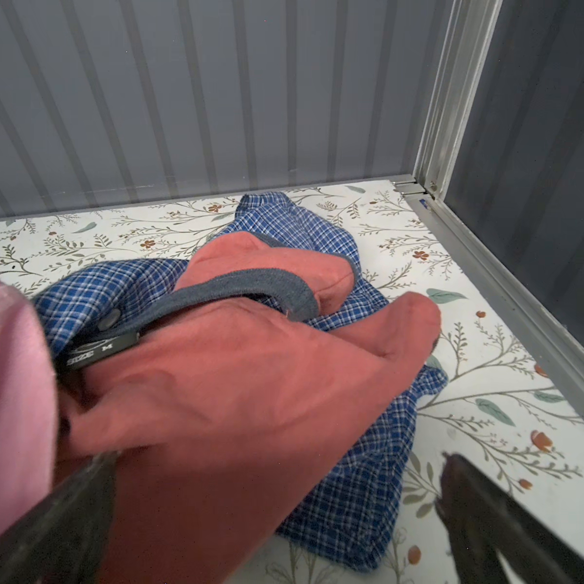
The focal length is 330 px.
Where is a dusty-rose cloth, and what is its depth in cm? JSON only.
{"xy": [248, 396], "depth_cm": 14.8}
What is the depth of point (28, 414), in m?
0.107
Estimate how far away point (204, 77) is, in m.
0.380
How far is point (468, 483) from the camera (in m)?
0.083
